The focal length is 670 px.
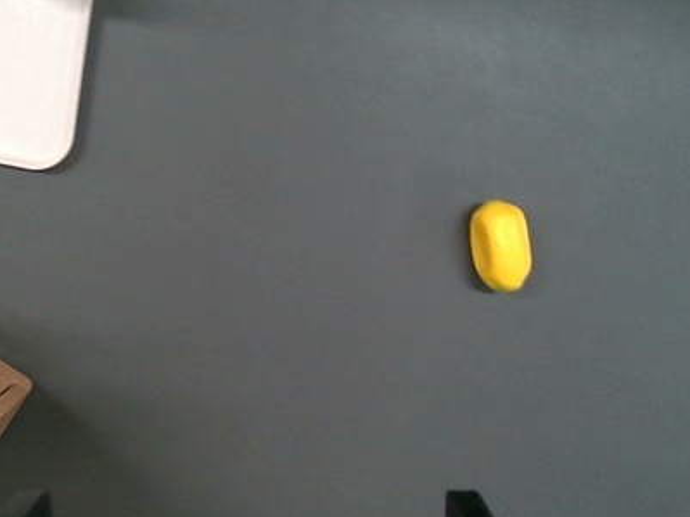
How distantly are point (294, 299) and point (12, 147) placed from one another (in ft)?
0.954

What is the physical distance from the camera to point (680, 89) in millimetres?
633

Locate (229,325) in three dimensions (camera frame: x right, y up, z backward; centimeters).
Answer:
(-11.0, -6.4, -62.5)

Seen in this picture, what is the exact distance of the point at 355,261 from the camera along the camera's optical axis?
0.628 m

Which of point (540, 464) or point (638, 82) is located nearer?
point (638, 82)

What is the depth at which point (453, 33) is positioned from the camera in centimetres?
60.2

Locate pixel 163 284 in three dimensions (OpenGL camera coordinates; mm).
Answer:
(-170, -24, -612)

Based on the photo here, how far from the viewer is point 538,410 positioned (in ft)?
2.209

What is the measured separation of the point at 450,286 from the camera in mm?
642

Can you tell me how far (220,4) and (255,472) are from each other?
17.40 inches

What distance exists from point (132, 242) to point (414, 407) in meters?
0.314

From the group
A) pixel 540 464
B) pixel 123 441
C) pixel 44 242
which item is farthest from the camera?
pixel 540 464

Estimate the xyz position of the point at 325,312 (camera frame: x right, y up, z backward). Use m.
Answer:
(-0.019, -0.051, -0.633)

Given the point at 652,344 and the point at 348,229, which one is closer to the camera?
the point at 348,229

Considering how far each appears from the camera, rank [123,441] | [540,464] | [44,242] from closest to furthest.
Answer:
[44,242], [123,441], [540,464]

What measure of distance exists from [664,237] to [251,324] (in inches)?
15.69

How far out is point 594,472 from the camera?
691mm

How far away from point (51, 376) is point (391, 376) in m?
0.329

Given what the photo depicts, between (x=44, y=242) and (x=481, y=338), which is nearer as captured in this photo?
(x=44, y=242)

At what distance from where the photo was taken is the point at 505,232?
0.592m

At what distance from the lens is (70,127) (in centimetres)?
57.7

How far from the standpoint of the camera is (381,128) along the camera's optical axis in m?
0.609

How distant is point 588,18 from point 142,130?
40.8 centimetres
